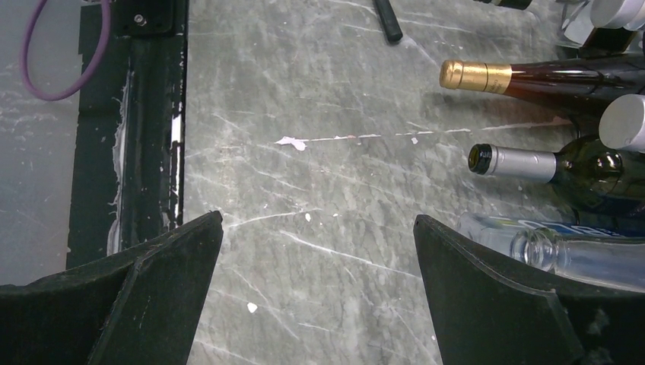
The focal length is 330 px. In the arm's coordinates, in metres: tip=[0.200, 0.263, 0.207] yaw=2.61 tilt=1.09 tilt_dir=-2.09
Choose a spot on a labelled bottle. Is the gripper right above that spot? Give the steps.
Labelled bottle: pixel (601, 261)
Where the gripper would land: (327, 240)
Gap right in the image ≈ 0.160 m
Gap up in the image ≈ -0.019 m
Image right, in the arm's axes = (cos(yaw), sin(yaw)) = (cos(2.61), sin(2.61)) = (-0.862, 0.507)
Image up, in the arm's axes = (-sin(yaw), cos(yaw)) = (-0.507, -0.862)
Move = gap right · image right + gap up · image up = 0.160 · (-0.862, 0.507) + (-0.019) · (-0.507, -0.862) = (-0.128, 0.097) m
Target = tip + move = (0.200, 0.263) + (-0.128, 0.097) = (0.072, 0.360) m
Distance to move = √((-0.128)² + 0.097²) = 0.161 m
Lined up (within 0.02 m)? 0.161 ≥ 0.02, so no
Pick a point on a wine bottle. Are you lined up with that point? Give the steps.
Wine bottle: pixel (594, 174)
Where the gripper would land: (327, 240)
Gap right in the image ≈ 0.234 m
Gap up in the image ≈ 0.053 m
Image right, in the arm's axes = (cos(yaw), sin(yaw)) = (cos(2.61), sin(2.61)) = (-0.862, 0.507)
Image up, in the arm's axes = (-sin(yaw), cos(yaw)) = (-0.507, -0.862)
Move = gap right · image right + gap up · image up = 0.234 · (-0.862, 0.507) + 0.053 · (-0.507, -0.862) = (-0.229, 0.073) m
Target = tip + move = (0.200, 0.263) + (-0.229, 0.073) = (-0.029, 0.336) m
Distance to move = √((-0.229)² + 0.073²) = 0.240 m
Lined up (within 0.02 m)? 0.240 ≥ 0.02, so no
